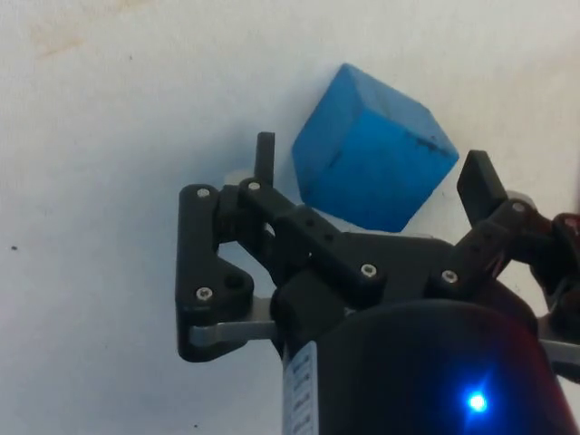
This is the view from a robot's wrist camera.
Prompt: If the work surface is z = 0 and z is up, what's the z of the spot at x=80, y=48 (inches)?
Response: It's 0.0 inches up.

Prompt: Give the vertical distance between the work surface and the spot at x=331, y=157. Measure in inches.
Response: It's 2.1 inches up.

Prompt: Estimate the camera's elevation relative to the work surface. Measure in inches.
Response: The camera is at 9.6 inches.

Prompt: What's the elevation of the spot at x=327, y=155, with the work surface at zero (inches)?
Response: Its height is 2.0 inches.

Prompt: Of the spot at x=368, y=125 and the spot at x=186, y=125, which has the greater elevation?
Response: The spot at x=368, y=125 is higher.

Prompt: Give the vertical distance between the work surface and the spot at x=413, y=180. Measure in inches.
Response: It's 2.2 inches up.

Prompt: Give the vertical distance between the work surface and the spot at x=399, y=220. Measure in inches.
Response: It's 2.2 inches up.

